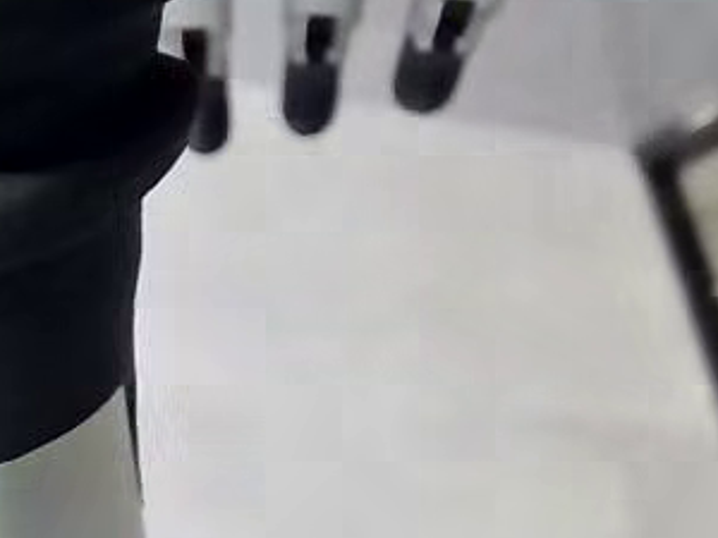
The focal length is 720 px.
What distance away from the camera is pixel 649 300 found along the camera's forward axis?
0.864 metres

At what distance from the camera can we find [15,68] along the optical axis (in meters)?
0.048

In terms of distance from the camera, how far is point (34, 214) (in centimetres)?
5.4

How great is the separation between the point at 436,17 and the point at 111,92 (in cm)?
11.0

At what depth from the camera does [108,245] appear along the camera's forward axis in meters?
0.064

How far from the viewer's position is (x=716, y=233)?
81.7 cm

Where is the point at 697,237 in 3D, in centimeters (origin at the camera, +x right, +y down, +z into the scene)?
(35.4, -3.6, 83.6)

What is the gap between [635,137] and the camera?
805 millimetres

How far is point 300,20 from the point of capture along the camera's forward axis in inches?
6.19

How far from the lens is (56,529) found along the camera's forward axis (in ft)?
0.230

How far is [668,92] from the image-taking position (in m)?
0.725

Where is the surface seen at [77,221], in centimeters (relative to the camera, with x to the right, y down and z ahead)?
(-2.3, -0.4, 5.7)

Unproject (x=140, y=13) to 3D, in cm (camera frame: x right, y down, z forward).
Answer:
(-1.7, -2.0, 5.5)
